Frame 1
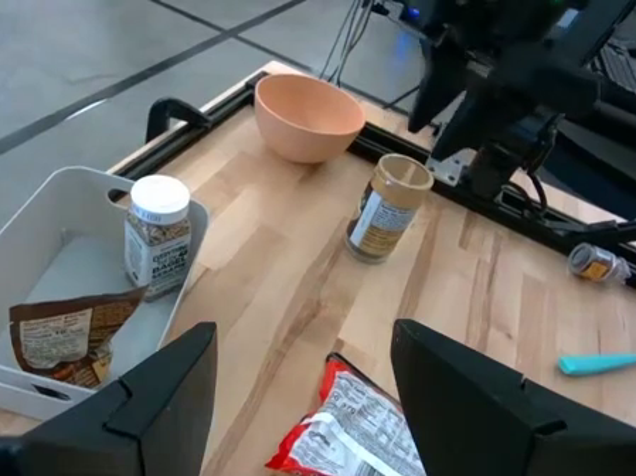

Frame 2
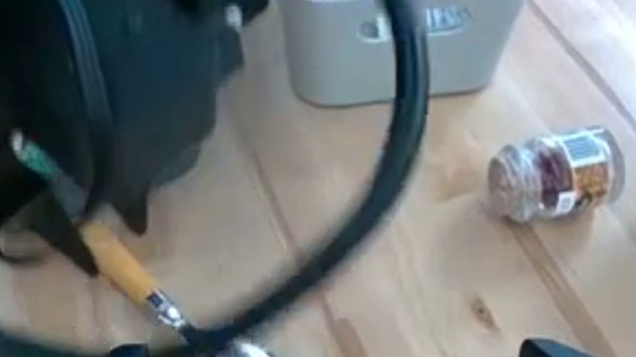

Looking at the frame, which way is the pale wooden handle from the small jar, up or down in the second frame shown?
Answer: down
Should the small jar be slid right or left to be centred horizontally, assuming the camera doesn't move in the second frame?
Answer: left
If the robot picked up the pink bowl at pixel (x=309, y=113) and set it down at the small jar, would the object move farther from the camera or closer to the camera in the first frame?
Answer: closer
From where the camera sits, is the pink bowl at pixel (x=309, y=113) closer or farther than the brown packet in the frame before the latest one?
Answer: farther
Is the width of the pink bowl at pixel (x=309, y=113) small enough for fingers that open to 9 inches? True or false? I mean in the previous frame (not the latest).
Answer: True
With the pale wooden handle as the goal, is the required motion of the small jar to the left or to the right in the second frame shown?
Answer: left
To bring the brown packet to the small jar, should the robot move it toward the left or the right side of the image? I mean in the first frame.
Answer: right
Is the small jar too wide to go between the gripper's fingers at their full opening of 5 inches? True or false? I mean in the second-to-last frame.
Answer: False
